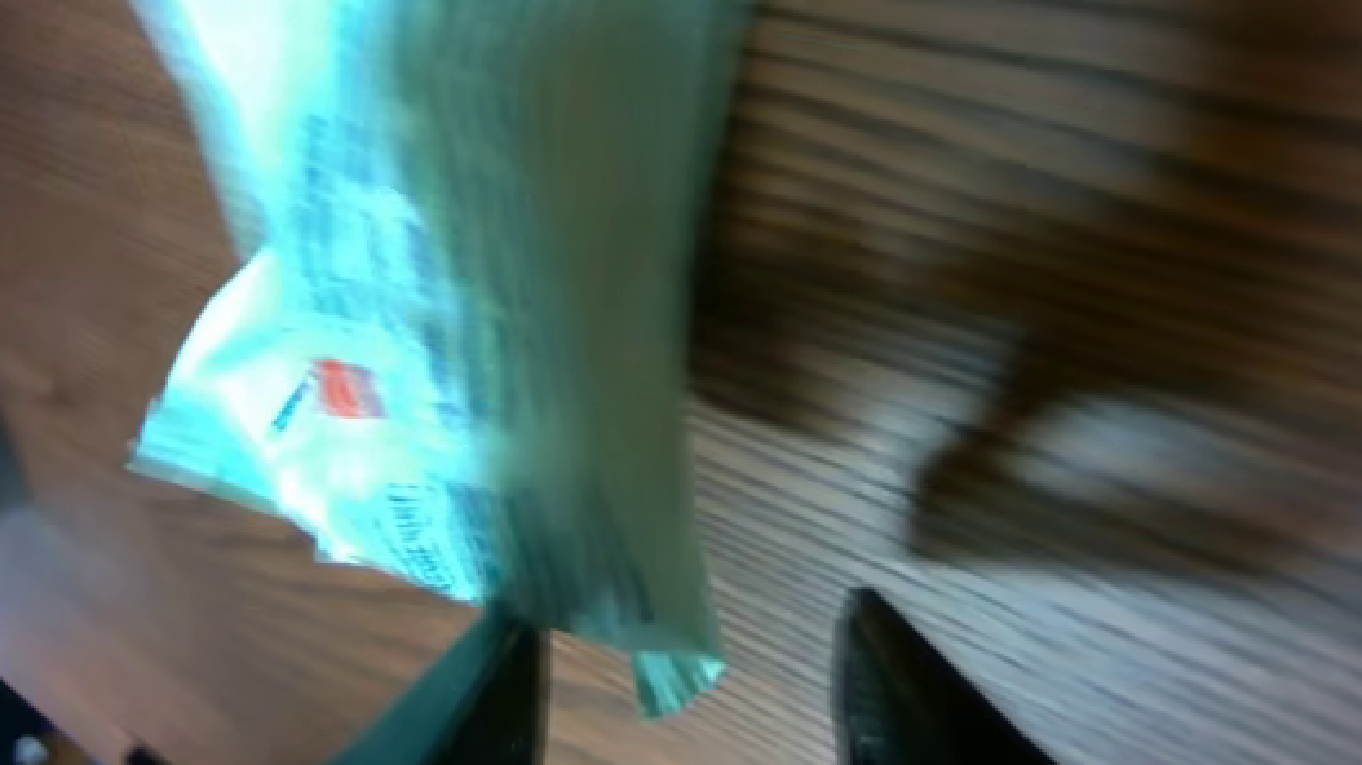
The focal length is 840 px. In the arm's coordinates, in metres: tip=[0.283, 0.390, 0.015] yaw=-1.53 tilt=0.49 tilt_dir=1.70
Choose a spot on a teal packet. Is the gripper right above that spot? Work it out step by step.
Teal packet: at (445, 29)
Going straight down, the gripper lands at: (685, 632)
Offset right in the image ≈ -0.015 m
Offset up in the image ≈ 0.066 m
Image right, in the arm's axes = (cos(yaw), sin(yaw)) = (cos(-1.53), sin(-1.53)) = (0.041, -0.999)
Image up, in the arm's axes = (-sin(yaw), cos(yaw)) = (0.999, 0.041)
Move = offset right × image right + offset up × image up = -0.015 × (0.041, -0.999) + 0.066 × (0.999, 0.041) = (0.065, 0.018) m
New position = tip + move = (0.283, 0.390) + (0.065, 0.018) = (0.348, 0.408) m
Length of the move = √(0.065² + 0.018²) = 0.067 m
Lined up (within 0.02 m)? 0.067 ≥ 0.02, so no
